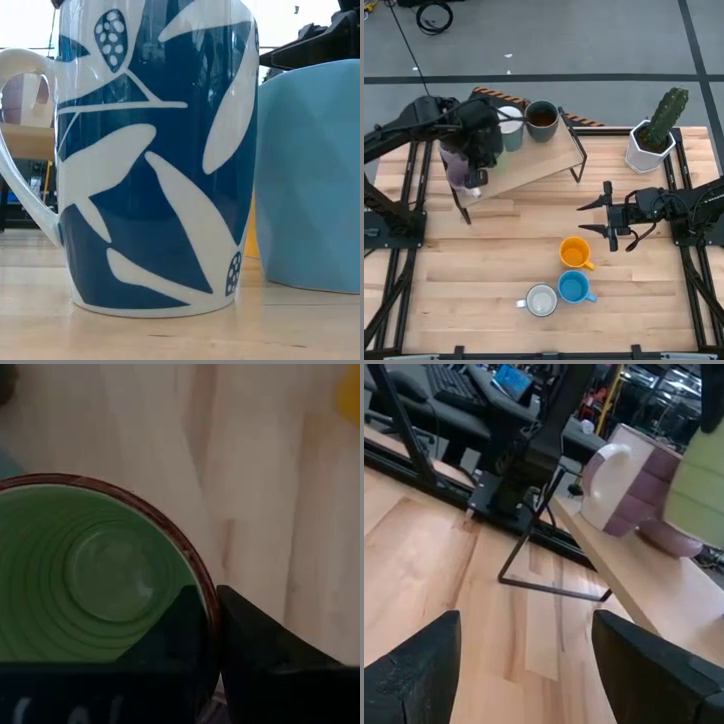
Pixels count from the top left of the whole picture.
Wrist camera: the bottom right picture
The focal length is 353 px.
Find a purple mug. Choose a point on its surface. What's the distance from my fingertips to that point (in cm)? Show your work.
Where the fingertips would meet: at (532, 622), depth ≈ 10.9 cm
Purple mug: at (630, 484), depth ≈ 35.1 cm
Forward = object depth - fingertip depth = 35.1 - 10.9 = 24.2 cm
Right of the fingertips ≈ 12.2 cm
Down from the fingertips ≈ -9.6 cm
Total distance = √(forward² + right² + down²) = √(24.2² + 12.2² + (-9.6)²) = 28.8 cm
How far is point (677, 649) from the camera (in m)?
0.077
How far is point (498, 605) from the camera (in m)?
0.456
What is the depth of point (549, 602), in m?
0.513
